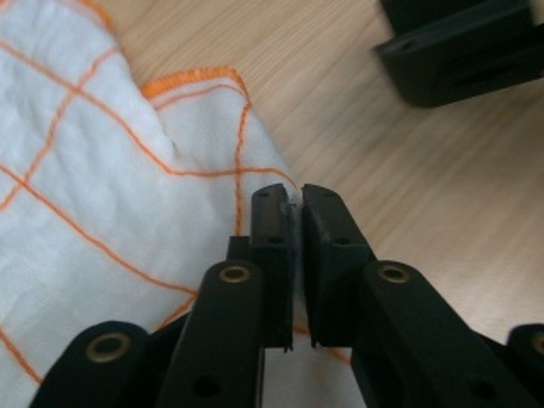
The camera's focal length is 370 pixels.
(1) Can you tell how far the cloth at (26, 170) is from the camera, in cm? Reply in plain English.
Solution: About 15.0 centimetres.
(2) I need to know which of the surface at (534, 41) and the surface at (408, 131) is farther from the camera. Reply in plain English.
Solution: It would be the surface at (408, 131).
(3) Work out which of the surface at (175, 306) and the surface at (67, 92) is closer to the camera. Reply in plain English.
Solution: Going with the surface at (175, 306).
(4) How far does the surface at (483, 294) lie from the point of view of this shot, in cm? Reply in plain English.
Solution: Looks like 12.7 centimetres.
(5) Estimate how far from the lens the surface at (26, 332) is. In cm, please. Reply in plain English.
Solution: 12.6 centimetres, roughly.
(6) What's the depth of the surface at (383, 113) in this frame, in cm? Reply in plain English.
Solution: It's about 15.6 centimetres away.
